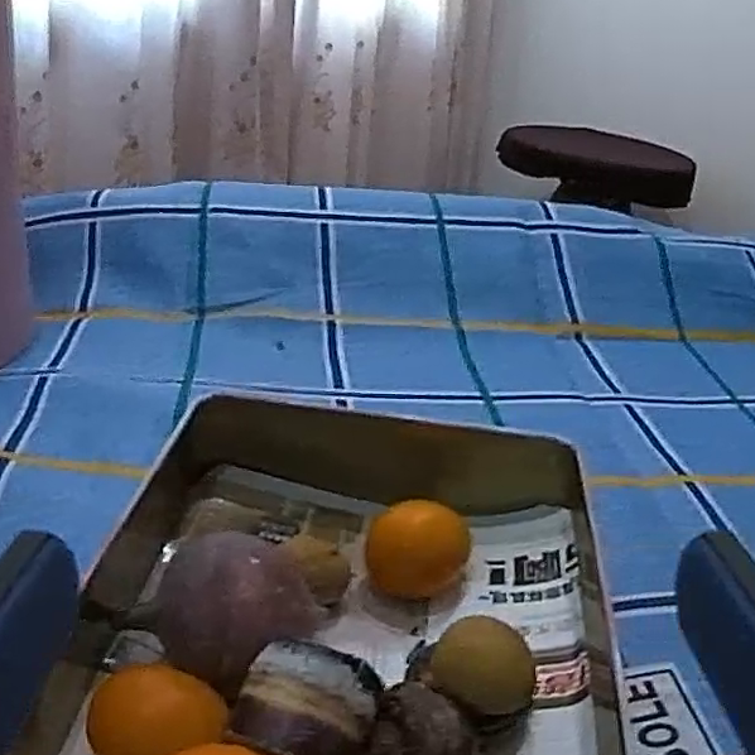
Question: A point one quarter of the way from the small orange seen at (419,548) toward the purple round fruit seen at (232,605) lies on which side of the small orange seen at (419,548), left or right?
Answer: left

Question: After a 180-degree roll of the camera about its lens axis, is the purple round fruit seen at (232,605) pictured to the left or right of the small orange seen at (419,548)?
Answer: right

